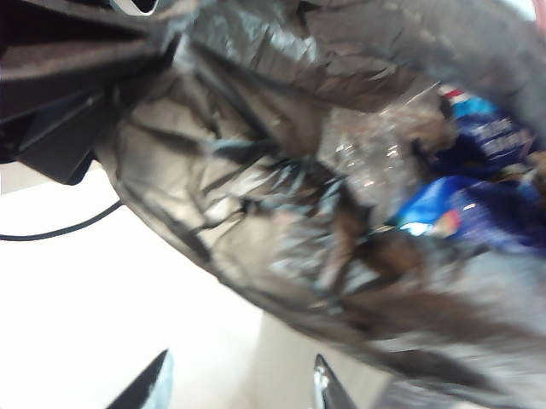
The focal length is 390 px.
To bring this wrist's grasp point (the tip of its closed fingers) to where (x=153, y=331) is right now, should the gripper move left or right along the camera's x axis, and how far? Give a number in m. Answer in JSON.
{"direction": "left", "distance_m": 0.127}

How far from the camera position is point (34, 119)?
0.422 ft

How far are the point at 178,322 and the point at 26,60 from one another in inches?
14.85

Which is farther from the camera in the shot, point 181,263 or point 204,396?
point 181,263

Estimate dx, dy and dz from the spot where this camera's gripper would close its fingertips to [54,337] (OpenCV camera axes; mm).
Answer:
(-220, 101, 303)

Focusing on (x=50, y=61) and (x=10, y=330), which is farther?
(x=10, y=330)

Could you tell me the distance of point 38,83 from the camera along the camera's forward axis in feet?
0.362

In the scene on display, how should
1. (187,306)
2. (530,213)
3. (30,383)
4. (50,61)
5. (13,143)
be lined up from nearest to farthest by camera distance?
(50,61), (13,143), (530,213), (30,383), (187,306)

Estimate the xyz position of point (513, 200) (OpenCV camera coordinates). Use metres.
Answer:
(0.120, -0.001, 0.199)

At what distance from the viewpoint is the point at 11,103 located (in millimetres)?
113

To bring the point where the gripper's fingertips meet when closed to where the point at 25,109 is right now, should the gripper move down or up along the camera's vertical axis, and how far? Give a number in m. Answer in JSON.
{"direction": "up", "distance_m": 0.065}

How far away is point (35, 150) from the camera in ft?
0.446

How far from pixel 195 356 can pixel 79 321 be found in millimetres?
132

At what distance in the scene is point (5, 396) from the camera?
340 millimetres

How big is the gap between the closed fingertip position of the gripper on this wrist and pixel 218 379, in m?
0.329

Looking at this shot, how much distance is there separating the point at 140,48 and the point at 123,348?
367mm

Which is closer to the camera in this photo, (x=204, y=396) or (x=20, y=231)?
(x=204, y=396)

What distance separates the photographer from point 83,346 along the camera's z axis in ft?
1.299

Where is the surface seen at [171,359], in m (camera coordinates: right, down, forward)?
(-0.110, 0.160, 0.400)

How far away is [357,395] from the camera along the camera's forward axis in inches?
9.35

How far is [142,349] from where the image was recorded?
0.404 meters

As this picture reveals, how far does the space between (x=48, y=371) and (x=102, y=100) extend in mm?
343

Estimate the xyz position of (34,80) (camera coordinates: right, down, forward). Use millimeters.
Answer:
(-68, -35, 109)

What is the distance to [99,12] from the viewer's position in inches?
4.43

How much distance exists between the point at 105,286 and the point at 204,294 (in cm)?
11.7

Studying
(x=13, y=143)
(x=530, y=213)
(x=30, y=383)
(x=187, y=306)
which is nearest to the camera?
(x=13, y=143)

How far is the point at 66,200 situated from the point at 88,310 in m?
0.238
